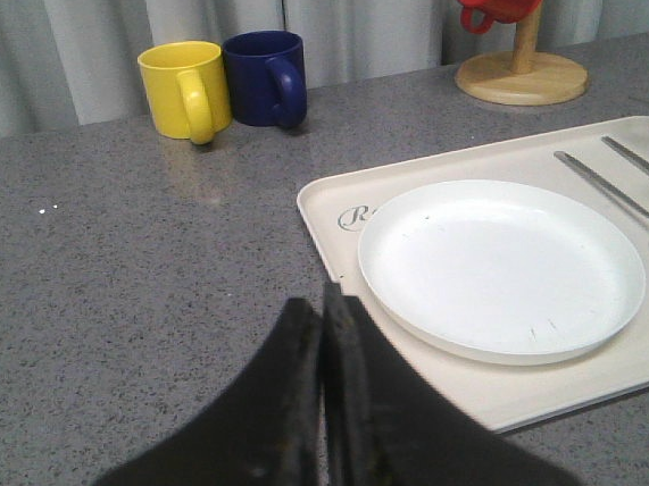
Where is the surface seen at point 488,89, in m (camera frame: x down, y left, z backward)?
(-0.174, -0.185, -0.624)

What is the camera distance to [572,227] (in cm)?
42.2

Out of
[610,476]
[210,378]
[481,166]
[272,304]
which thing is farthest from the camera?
[481,166]

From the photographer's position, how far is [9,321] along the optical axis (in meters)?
0.389

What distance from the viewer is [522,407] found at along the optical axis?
12.29 inches

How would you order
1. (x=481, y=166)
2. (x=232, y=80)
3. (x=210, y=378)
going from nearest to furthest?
(x=210, y=378)
(x=481, y=166)
(x=232, y=80)

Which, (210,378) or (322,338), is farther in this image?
(210,378)

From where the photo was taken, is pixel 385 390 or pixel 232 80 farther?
pixel 232 80

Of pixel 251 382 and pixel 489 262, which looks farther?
pixel 489 262

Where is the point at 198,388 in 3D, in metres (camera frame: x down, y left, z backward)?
(0.085, 0.074, -0.334)

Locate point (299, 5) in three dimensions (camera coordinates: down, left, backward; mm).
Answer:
(-278, 29, -637)

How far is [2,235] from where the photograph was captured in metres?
0.473

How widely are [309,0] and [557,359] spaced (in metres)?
0.495

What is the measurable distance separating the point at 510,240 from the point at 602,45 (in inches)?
18.64

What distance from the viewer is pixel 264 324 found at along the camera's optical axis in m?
0.373

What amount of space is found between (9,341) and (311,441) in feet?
1.178

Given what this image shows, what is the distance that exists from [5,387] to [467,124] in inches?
18.52

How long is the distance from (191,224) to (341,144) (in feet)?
0.598

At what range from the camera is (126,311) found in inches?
15.35

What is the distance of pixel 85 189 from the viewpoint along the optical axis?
0.526m

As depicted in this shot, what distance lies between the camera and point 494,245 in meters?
0.419

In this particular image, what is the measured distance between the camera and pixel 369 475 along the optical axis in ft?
0.229

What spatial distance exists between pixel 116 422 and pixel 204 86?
343mm
